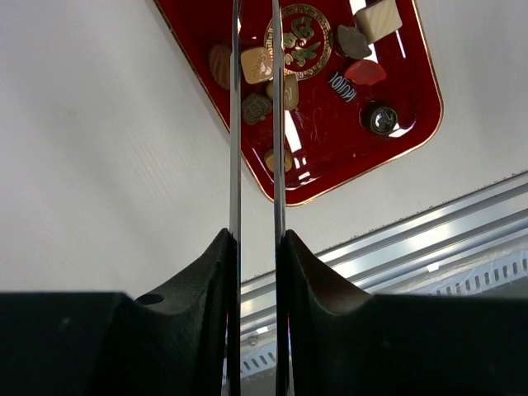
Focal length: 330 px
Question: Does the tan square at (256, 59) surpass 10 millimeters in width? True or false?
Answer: true

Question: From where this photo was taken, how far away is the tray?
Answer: 292 millimeters

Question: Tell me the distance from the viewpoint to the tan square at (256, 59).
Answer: 248 millimeters

